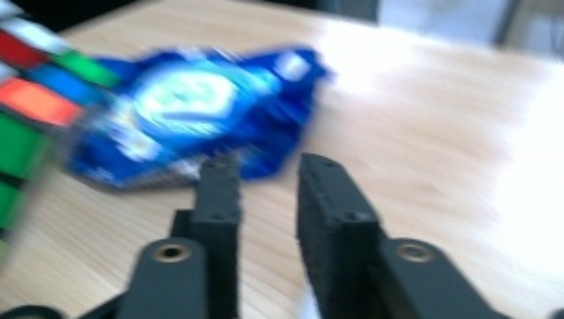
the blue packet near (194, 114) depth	295 millimetres.
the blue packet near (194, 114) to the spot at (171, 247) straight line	235 millimetres.
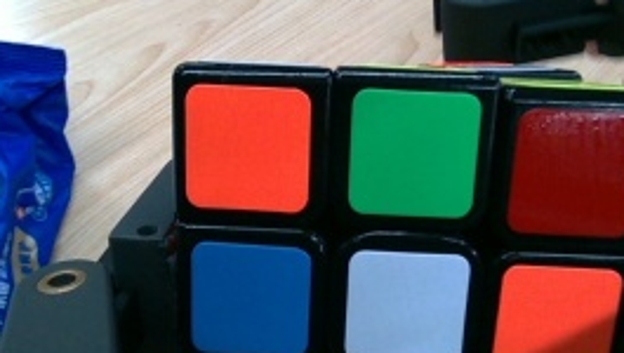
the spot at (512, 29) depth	142 millimetres.
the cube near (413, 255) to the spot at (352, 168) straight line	14 millimetres.
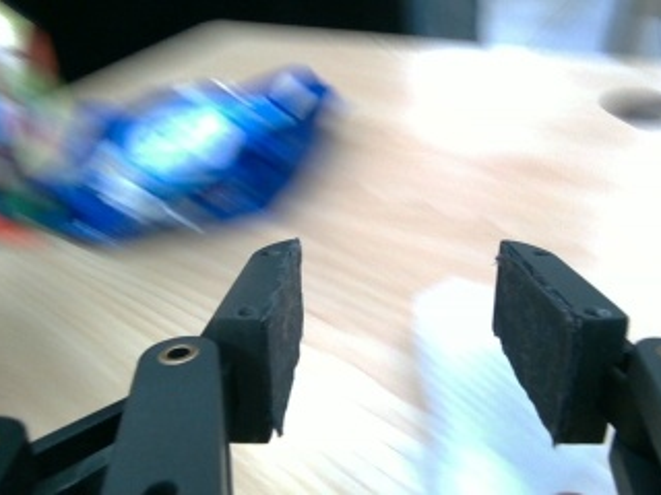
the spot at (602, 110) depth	306 millimetres.
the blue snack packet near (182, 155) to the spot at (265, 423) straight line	265 millimetres.
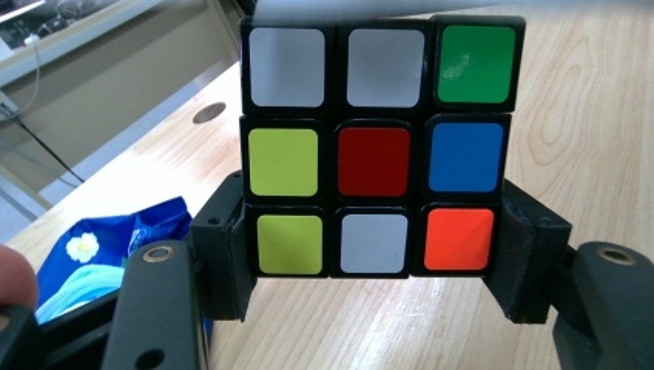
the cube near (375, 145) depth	77 millimetres.
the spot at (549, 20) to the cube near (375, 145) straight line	375 millimetres.
